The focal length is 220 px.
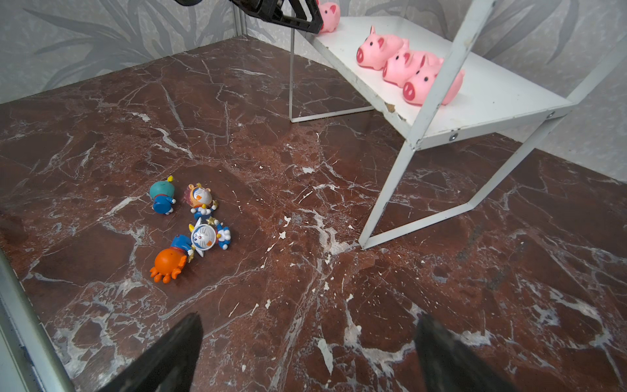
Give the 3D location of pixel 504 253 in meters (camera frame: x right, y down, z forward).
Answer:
(0.272, 0.072, 0.301)

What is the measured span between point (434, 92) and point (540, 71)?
1.656 feet

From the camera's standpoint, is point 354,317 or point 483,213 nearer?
point 354,317

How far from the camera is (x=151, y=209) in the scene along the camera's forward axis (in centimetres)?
30.3

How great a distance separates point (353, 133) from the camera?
1.470 ft

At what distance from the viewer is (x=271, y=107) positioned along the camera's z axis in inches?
19.02

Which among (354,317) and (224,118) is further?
(224,118)

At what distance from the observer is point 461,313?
24.9 cm

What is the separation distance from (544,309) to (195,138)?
0.548 metres

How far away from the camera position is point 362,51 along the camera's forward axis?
22.5 cm

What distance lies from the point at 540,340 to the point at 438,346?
28.0 cm

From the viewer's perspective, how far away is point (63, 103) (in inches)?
17.29

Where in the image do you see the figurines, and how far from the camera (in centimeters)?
(203, 237), 25.5 centimeters

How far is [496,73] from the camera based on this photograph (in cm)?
25.6

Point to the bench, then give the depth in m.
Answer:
(503,97), 0.216 m

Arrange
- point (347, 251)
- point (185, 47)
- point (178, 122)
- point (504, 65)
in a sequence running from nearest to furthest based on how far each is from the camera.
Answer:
point (347, 251) → point (178, 122) → point (504, 65) → point (185, 47)

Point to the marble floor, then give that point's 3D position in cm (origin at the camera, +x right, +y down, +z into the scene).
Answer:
(339, 170), at (5.8, -4.3, 37.8)

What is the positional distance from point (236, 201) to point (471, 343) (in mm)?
320

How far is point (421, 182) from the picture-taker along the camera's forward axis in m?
0.374

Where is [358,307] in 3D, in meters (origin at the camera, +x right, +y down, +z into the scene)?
(0.058, 0.114, 0.244)
